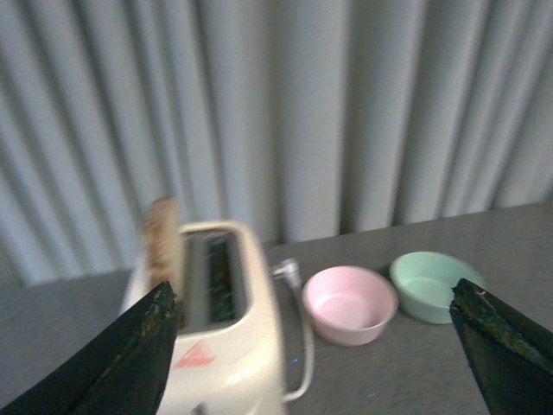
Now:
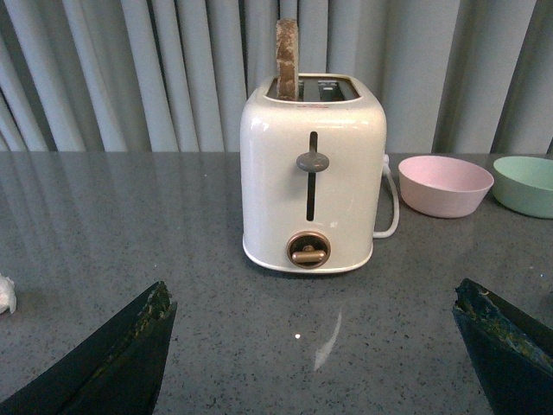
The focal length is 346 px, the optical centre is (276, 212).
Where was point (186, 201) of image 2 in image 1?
hidden
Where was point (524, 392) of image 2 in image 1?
on the gripper
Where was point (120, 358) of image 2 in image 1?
on the gripper
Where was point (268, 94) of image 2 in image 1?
hidden
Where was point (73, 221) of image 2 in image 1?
out of view
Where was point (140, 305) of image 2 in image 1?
on the gripper
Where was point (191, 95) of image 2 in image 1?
[67, 220]
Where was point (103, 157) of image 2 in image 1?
out of view
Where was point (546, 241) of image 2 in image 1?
[446, 360]
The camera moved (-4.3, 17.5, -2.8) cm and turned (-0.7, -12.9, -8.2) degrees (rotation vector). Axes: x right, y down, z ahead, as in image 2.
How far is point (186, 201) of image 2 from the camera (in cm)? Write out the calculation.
Match in image 1: hidden, so can't triangulate
Depth ≈ 47.7 cm
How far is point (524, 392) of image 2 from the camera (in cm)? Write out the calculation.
Match in image 1: it moves with the camera, so can't triangulate
Depth ≈ 7.6 cm
